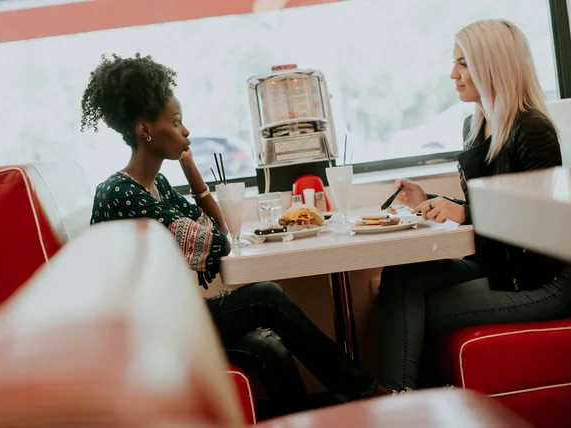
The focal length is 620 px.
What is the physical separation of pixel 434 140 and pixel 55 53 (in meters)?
1.88

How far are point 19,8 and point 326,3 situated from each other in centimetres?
143

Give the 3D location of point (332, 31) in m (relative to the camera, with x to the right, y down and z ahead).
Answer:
(0.23, -0.87, 2.99)

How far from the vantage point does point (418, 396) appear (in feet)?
3.31

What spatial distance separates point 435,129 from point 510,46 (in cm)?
102

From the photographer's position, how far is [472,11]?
300 cm

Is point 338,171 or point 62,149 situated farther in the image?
point 62,149

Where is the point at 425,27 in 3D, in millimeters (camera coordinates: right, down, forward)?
(672, -895, 2998)

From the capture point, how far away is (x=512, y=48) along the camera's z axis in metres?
2.04

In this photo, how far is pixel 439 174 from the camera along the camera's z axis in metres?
2.71

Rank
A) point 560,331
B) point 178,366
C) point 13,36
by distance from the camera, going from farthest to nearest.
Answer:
point 13,36, point 560,331, point 178,366

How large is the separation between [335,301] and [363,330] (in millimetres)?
627

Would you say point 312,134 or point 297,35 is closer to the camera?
point 312,134

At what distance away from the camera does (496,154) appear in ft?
6.31

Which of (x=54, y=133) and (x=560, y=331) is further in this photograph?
(x=54, y=133)

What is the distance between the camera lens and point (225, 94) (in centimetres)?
300

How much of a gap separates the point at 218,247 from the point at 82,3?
1825mm

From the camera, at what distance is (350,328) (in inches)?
83.9

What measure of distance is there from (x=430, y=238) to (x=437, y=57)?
5.62 feet

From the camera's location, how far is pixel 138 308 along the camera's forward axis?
0.26 m

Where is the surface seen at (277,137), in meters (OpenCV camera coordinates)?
(-0.03, -0.30, 2.44)

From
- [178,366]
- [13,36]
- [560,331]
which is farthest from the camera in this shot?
[13,36]

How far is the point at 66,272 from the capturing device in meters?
0.34
